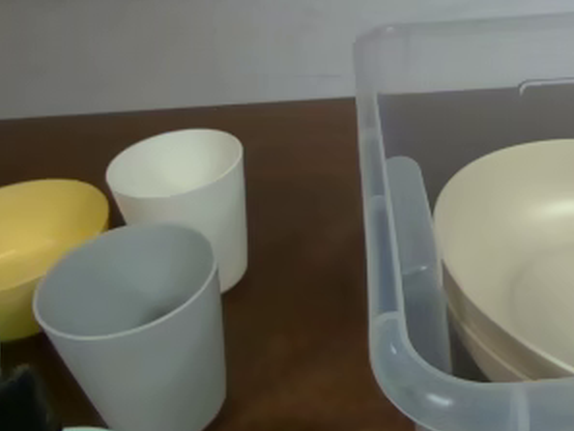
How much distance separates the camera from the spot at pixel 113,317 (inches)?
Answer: 12 inches.
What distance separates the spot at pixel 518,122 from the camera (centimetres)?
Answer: 38 centimetres.
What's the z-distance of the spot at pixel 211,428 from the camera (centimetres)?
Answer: The spot at pixel 211,428 sits about 31 centimetres away.
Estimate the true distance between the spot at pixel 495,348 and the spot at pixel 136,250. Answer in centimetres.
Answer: About 17 centimetres apart.
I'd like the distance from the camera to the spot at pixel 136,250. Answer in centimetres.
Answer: About 31 centimetres.
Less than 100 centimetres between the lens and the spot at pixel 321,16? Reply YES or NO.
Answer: YES
